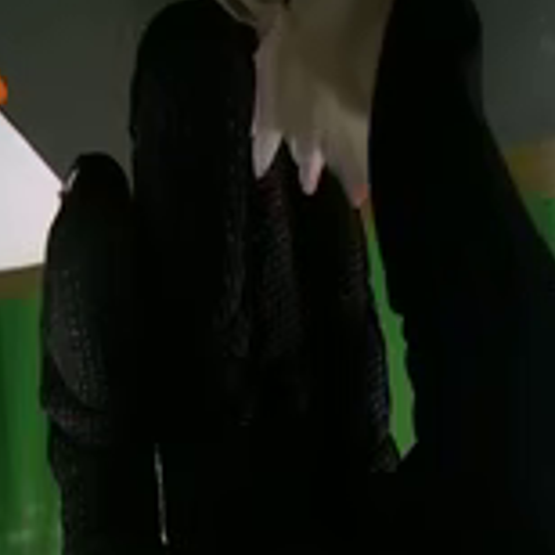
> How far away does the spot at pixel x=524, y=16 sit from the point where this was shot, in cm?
Close to 18.8 centimetres.
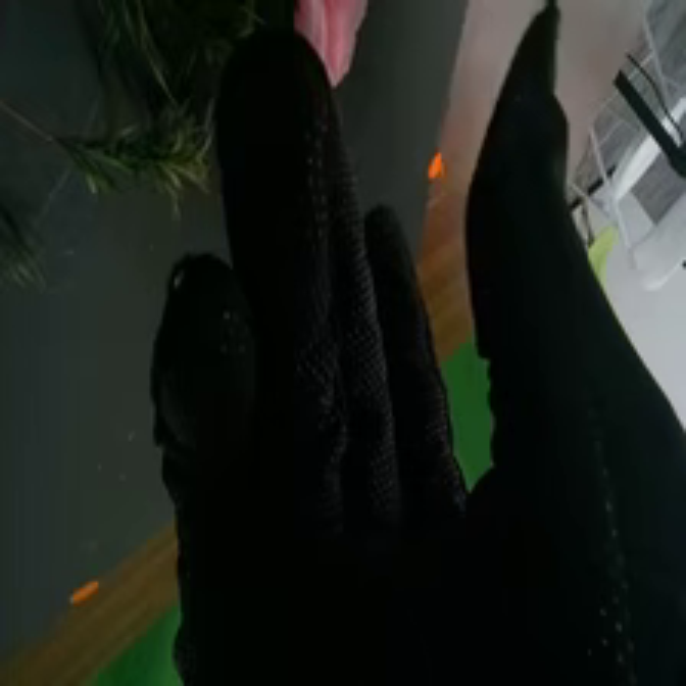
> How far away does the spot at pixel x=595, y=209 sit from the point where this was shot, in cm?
Close to 219.0 centimetres.
